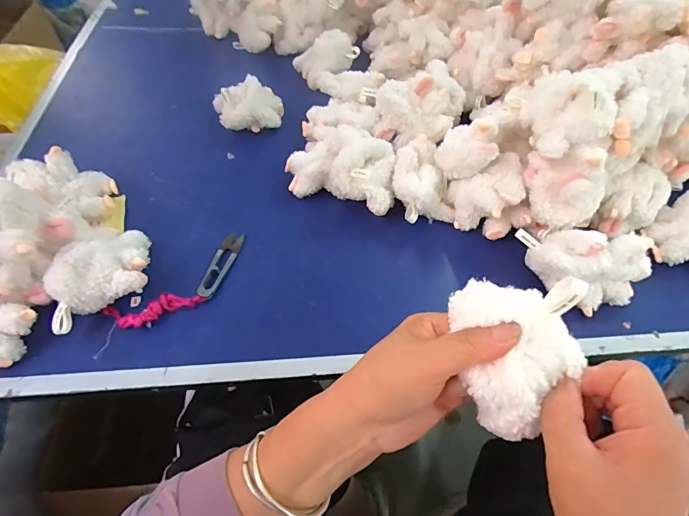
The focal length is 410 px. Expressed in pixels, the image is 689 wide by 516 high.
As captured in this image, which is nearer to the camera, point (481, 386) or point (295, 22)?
point (481, 386)

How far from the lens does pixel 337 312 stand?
48.7 cm

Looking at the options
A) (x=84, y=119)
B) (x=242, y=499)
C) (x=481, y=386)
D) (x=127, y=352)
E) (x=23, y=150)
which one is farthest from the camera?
(x=84, y=119)

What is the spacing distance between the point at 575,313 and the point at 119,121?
72.3 centimetres

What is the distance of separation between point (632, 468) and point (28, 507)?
0.730 metres

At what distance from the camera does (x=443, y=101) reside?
0.568 m

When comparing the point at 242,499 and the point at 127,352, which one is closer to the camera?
the point at 242,499

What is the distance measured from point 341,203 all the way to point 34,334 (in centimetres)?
37.9

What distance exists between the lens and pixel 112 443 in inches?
29.65

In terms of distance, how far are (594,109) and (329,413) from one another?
40.7cm

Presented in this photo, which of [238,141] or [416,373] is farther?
[238,141]

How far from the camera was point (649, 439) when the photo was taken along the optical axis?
208mm

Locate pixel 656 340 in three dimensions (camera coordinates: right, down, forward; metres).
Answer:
(0.342, 0.090, 0.446)

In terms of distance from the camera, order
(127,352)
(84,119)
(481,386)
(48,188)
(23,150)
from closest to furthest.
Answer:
1. (481,386)
2. (127,352)
3. (48,188)
4. (23,150)
5. (84,119)

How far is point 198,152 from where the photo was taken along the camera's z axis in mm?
623

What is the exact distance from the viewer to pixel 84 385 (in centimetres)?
39.9

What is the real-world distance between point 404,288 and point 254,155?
30.8cm

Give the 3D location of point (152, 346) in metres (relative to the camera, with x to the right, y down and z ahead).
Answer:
(-0.204, 0.094, 0.433)

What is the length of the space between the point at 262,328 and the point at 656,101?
0.495 m

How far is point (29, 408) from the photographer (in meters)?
0.577

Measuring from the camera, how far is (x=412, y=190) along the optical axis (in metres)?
0.506

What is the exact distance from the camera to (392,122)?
59.2 cm

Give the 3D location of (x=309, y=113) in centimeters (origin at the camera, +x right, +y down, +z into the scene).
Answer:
(-5.4, -22.6, 63.3)
